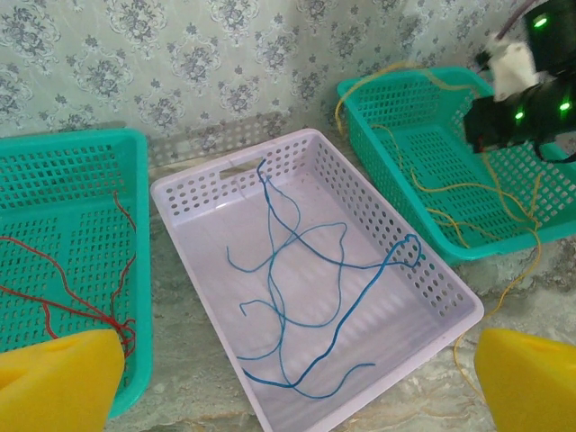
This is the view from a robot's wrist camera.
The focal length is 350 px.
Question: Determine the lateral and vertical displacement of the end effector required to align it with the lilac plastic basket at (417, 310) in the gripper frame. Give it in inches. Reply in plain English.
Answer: In the end effector's frame, pointing the fingers straight at the lilac plastic basket at (417, 310) calls for a shift of 6.1 inches to the right and 9.0 inches down.

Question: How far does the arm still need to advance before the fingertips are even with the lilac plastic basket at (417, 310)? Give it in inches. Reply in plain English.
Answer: The gripper's remaining advance to be level with the lilac plastic basket is 11.3 inches.

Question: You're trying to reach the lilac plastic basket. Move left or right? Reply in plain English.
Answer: Aligning the TCP with the lilac plastic basket requires a shift to the right.

